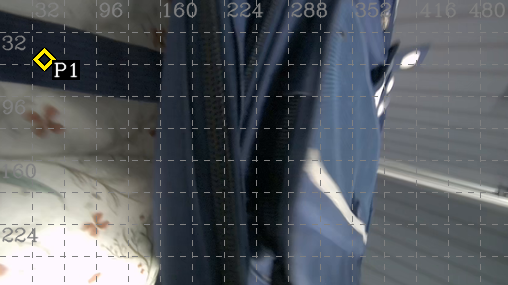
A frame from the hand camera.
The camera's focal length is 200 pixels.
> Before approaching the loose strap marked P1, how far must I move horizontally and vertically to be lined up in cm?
Left: 7.8 cm and up: 8.3 cm
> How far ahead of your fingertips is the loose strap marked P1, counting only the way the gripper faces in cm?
3.7 cm
